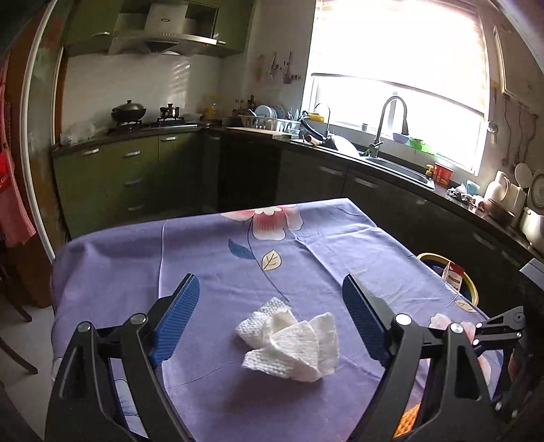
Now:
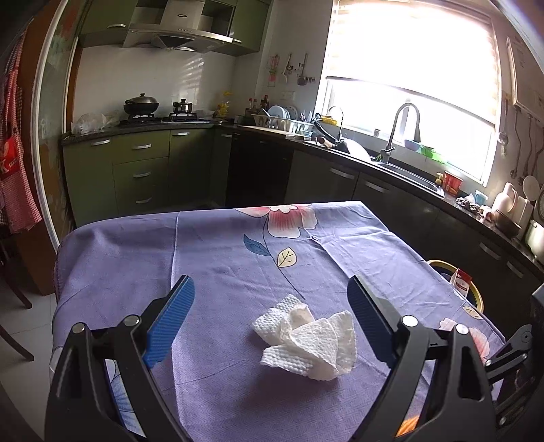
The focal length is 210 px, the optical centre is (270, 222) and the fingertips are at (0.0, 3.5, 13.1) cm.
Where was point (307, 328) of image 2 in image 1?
[288, 331]
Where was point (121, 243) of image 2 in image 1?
[111, 254]
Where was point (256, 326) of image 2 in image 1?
[240, 330]
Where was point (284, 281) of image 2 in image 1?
[268, 284]
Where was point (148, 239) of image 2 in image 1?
[136, 250]
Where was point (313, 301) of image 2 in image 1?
[297, 303]
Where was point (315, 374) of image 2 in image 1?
[297, 376]
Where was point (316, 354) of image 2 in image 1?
[296, 357]
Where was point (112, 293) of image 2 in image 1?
[106, 303]
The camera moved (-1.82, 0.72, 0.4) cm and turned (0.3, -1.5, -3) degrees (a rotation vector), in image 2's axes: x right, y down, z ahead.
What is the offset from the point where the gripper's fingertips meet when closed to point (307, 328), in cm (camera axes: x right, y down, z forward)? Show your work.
Match in image 1: (288, 331)
Lens distortion: too large to triangulate
Estimated depth ≈ 17.0 cm
Right of the camera ≈ 3.4 cm
Down from the camera ≈ 9.6 cm
Offset = (right, down, depth) − fingertips = (3.4, 9.6, 17.0) − (0.0, 3.5, 13.1) = (3.4, 6.1, 3.9) cm
Would the fingertips close on that exact spot? no
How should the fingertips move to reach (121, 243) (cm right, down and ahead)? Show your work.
Match in image 1: (111, 254)
Lens distortion: too large to triangulate
Estimated depth ≈ 25.1 cm
Right of the camera ≈ -21.9 cm
Down from the camera ≈ 3.0 cm
Offset = (right, down, depth) − fingertips = (-21.9, 3.0, 25.1) − (0.0, 3.5, 13.1) = (-21.9, -0.5, 12.0) cm
Would the fingertips close on that exact spot? no
